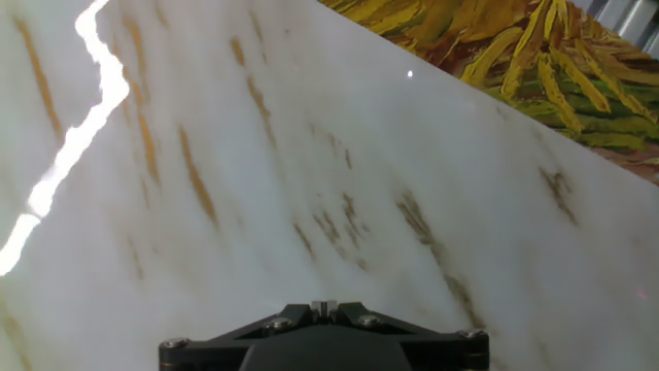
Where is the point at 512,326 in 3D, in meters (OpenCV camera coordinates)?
(0.118, 0.095, 0.307)

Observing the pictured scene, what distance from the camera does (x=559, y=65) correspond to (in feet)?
1.047

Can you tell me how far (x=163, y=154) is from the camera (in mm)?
322

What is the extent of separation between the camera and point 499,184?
1.031ft

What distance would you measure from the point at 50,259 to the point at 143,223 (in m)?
0.067

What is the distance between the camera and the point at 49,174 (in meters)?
0.323

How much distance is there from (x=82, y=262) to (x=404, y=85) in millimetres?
250

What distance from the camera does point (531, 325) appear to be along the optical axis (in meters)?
0.307

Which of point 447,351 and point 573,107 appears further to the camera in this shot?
point 573,107

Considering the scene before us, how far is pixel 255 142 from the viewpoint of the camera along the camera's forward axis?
0.321m

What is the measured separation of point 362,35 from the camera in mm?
324

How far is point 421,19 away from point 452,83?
5.0 centimetres

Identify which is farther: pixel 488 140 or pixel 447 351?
pixel 488 140

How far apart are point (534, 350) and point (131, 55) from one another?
33.9 cm

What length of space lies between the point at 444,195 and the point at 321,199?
0.083m

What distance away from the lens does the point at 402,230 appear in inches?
12.36

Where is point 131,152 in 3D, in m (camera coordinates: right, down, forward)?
(-0.139, -0.020, 0.323)

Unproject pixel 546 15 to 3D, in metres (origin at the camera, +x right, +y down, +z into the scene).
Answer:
(0.147, -0.114, 0.322)

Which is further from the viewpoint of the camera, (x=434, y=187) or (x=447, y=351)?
(x=434, y=187)

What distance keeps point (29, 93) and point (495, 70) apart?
32.5cm

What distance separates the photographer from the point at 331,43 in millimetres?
325
